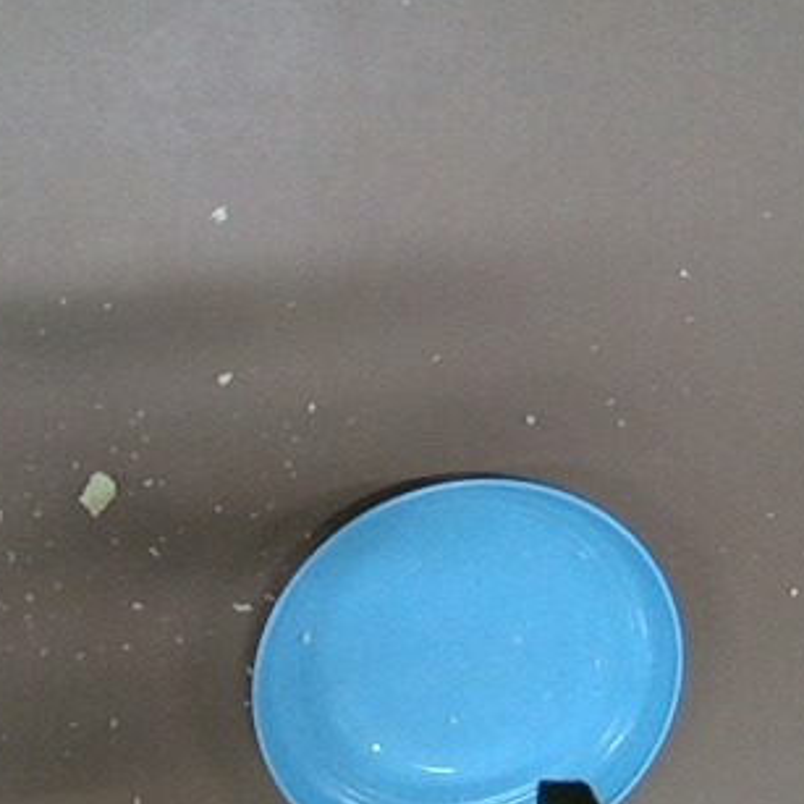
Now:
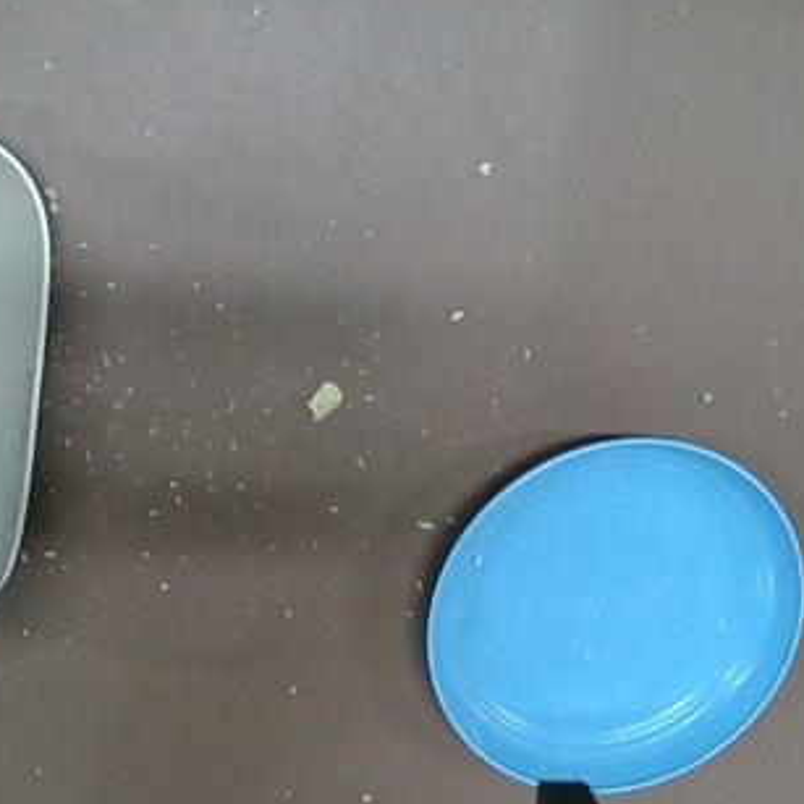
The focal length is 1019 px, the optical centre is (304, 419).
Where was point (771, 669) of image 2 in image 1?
[659, 705]
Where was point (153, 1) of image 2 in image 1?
out of view
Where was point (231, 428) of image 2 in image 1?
[5, 538]
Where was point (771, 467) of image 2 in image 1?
[621, 483]
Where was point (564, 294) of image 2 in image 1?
[342, 335]
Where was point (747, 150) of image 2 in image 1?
[517, 142]
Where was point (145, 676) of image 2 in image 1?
out of view
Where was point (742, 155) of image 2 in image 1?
[512, 149]
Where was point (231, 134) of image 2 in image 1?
out of view
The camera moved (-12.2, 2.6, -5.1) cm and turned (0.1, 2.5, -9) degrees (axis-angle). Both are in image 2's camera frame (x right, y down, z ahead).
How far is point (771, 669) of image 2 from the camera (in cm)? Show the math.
In image 1: (659, 705)
Lens distortion: small
Corrected for the turn = (659, 705) rotated by (-0.1, -2.5, 9) degrees = (562, 751)
Disparity in x = 562 - 771 = -209 px
Pixels from centre = 562 - 304 = 258 px
Depth = (focal length · move right - pixels from centre · move ahead) / disparity = (1019 · (-12.2) - 258 · (-5.1)) / (-209) = (-12431.8 - (-1315.8)) / (-209) = -11116 / (-209) = 53.2 cm
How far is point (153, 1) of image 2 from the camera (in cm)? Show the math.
In image 1: out of view, so can't triangulate
Depth by eye ≈ 43.7 cm
